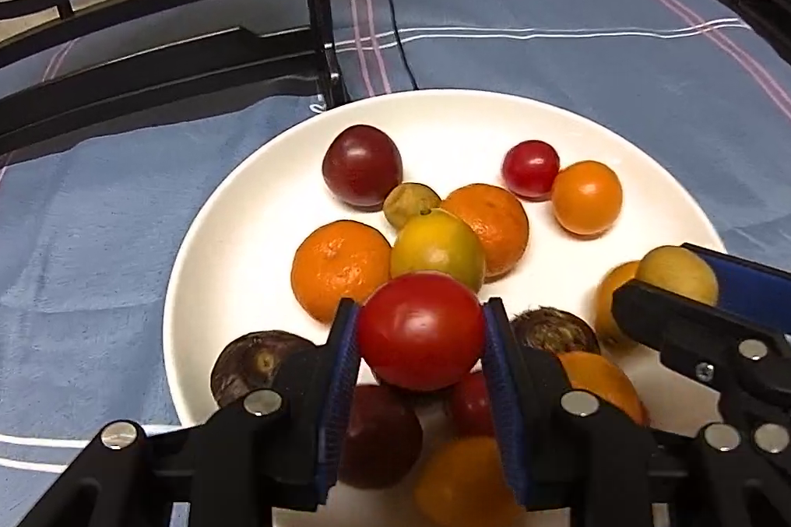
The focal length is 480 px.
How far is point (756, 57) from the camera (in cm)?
37.3
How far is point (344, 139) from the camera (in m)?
0.235
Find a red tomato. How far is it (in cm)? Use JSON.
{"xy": [419, 328], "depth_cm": 10.4}
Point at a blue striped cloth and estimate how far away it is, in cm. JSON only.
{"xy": [65, 254], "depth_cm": 23.3}
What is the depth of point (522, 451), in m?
0.071
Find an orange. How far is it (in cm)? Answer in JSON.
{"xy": [346, 258], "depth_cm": 18.7}
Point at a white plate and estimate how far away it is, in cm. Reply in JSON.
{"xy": [229, 289], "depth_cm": 20.7}
